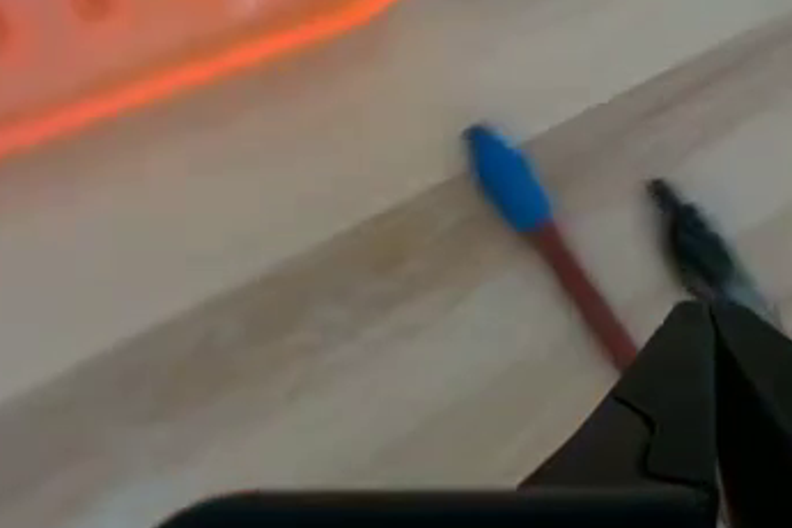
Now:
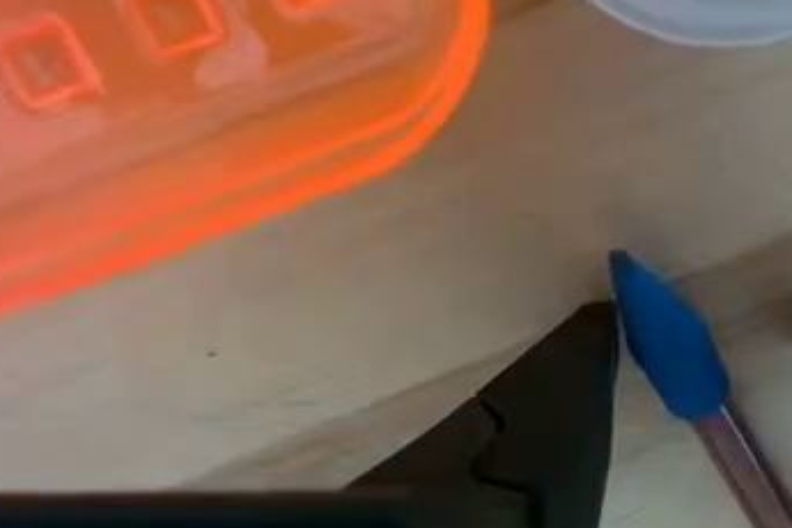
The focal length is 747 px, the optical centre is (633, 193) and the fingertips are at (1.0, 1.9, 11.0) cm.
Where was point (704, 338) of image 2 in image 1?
[532, 177]
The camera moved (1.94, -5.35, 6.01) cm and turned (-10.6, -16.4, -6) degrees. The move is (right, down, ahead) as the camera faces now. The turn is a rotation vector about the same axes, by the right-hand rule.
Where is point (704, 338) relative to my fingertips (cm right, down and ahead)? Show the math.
Same point in image 1: (532, 177)
Lens distortion: small
With the camera's turn undone = (532, 177) rotated by (10.6, 16.4, 6) degrees = (757, 36)
Parallax in y = 36 - 338 = -302 px
Pixels from centre = 36 - 193 = -157 px
Depth = (focal length × move down - pixels from centre × move ahead) / parallax = (747 × (-5.35) - (-157) × 6.01) / (-302) = (-3996.45 - (-943.57)) / (-302) = -3052.88 / (-302) = 10.1 cm
Right of the camera = (x - centre x) × depth / focal length = (704 - 633) × 10.1 / 747 = 1.0 cm
Down from the camera = (y - centre y) × depth / focal length = (338 - 193) × 10.1 / 747 = 2.0 cm
Offset = (right, down, depth) - fingertips = (1.0, 2.0, 10.1) - (1.0, 1.9, 11.0) = (0.0, 0.1, -0.9) cm
Between the fingers? yes
